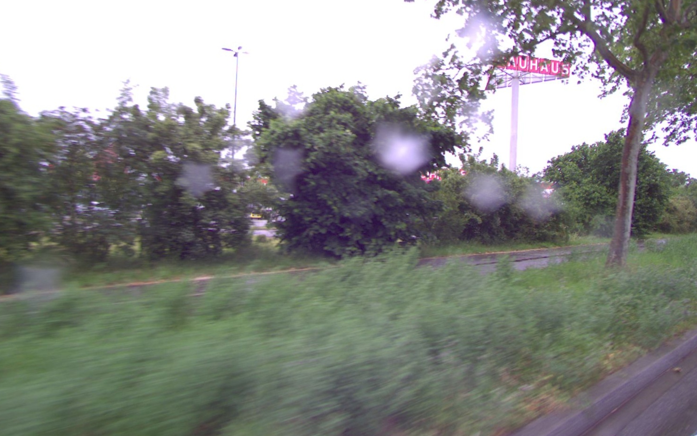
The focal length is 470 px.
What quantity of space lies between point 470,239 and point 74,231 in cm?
1434

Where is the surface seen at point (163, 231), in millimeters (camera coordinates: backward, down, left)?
(-10637, 303, 4297)

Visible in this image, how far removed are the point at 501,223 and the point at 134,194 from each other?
16.5 metres

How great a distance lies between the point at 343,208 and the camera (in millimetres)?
12370

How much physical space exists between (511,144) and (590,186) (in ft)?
110

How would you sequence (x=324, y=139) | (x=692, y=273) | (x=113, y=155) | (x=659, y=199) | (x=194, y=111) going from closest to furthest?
(x=692, y=273), (x=113, y=155), (x=194, y=111), (x=324, y=139), (x=659, y=199)

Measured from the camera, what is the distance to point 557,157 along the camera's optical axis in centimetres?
3227

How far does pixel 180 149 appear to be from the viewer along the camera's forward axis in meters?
10.0

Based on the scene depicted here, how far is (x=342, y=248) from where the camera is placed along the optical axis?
1260cm

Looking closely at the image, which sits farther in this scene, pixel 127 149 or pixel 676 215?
pixel 676 215

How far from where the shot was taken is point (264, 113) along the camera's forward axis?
1448 centimetres

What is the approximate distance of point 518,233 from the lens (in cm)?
2113

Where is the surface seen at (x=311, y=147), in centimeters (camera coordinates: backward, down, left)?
(-1225, -178, 98)

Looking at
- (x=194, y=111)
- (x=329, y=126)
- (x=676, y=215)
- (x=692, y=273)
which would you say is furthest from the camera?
(x=676, y=215)

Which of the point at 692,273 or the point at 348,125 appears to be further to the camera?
the point at 348,125

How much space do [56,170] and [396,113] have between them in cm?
888

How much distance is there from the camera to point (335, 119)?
38.4 feet

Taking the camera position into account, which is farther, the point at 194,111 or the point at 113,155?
the point at 194,111

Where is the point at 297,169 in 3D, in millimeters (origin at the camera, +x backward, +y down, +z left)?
(-12334, -1251, 1369)

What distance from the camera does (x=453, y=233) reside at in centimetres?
1818

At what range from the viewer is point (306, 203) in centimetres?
1275

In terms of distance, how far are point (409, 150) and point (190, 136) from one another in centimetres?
762

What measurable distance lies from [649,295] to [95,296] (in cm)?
801
